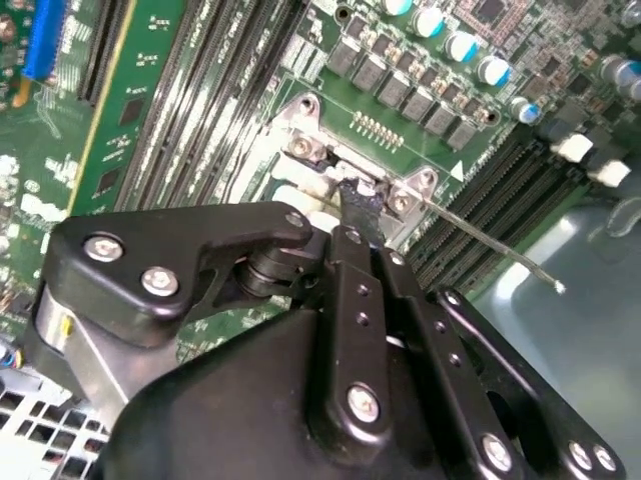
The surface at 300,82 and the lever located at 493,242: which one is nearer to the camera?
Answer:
the surface at 300,82
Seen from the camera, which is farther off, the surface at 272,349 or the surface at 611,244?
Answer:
the surface at 611,244
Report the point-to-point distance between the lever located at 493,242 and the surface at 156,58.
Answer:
149 millimeters
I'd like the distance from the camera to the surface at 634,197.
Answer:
148 millimeters
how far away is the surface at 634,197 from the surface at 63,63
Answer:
213 millimeters
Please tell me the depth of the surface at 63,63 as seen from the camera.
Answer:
138 millimeters
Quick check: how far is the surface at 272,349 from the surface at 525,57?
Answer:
131 millimeters
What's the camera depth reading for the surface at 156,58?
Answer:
125 millimeters
